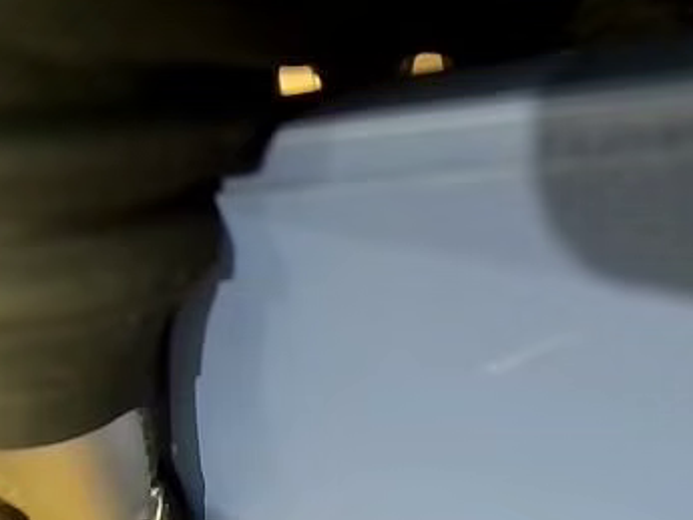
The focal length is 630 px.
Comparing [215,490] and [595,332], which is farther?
[215,490]

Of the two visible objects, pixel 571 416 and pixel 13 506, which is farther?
pixel 13 506

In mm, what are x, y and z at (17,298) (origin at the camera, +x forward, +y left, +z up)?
(75, 39, -5)

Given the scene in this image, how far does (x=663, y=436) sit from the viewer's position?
0.06 meters

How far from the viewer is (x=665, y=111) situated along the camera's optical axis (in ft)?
0.19

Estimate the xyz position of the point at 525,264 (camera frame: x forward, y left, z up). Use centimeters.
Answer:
(6.7, -1.9, -0.1)

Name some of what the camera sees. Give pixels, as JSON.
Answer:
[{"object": "blue folder", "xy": [569, 464]}]

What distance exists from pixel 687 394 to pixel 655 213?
0.059 ft

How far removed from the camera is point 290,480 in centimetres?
9.0

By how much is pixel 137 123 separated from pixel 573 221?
4.8cm

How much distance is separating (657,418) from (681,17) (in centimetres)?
7.2

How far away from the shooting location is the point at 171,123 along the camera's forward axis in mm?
76

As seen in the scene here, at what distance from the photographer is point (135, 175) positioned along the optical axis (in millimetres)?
76

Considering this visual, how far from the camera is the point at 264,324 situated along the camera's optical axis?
86 mm

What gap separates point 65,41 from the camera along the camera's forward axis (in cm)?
6.6

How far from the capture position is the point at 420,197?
0.07 metres
